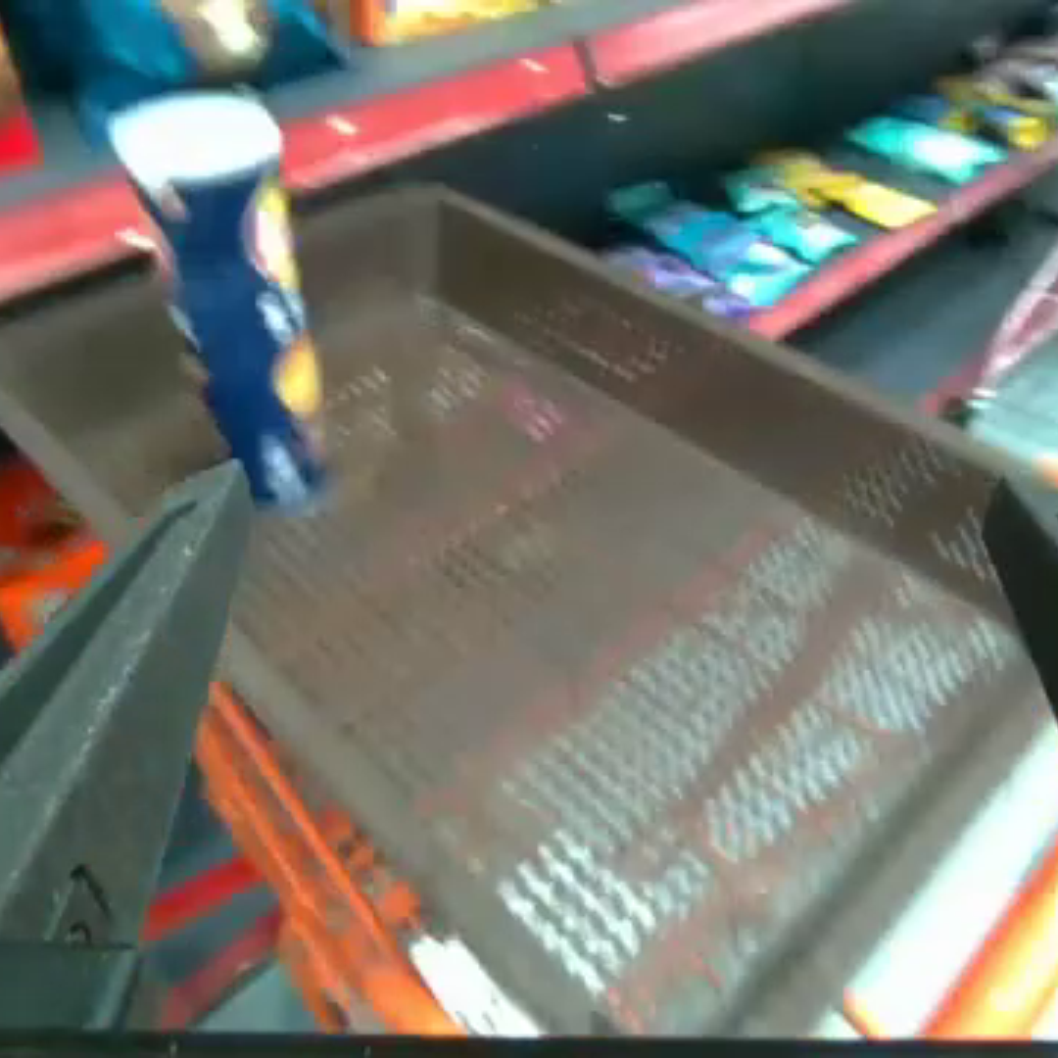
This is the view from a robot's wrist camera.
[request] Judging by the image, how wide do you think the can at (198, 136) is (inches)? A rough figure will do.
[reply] The width across the can at (198, 136) works out to 2 in.
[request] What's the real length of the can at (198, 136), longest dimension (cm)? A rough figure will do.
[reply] Judging from the image, the can at (198, 136) is about 20 cm long.
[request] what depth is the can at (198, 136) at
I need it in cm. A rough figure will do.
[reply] The can at (198, 136) appears at a camera distance of 41 cm.
